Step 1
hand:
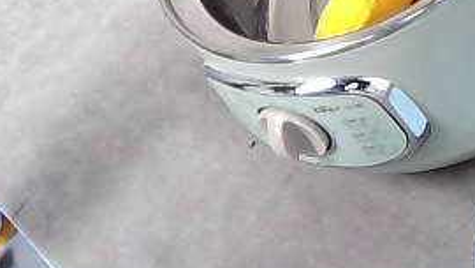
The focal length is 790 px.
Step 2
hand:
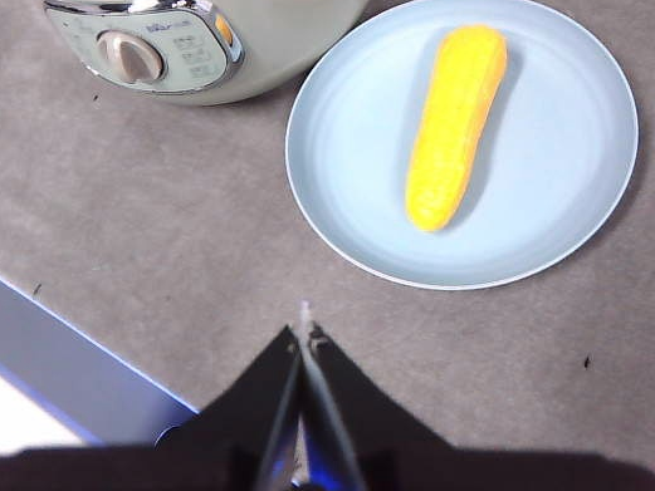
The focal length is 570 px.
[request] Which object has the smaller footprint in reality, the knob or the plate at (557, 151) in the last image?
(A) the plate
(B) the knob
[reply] B
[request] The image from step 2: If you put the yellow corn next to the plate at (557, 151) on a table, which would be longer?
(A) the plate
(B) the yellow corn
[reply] A
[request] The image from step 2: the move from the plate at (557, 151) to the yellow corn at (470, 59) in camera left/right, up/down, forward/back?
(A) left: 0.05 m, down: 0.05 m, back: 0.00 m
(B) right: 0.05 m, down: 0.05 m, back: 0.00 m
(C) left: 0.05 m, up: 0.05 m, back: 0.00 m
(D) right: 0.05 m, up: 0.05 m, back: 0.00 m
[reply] C
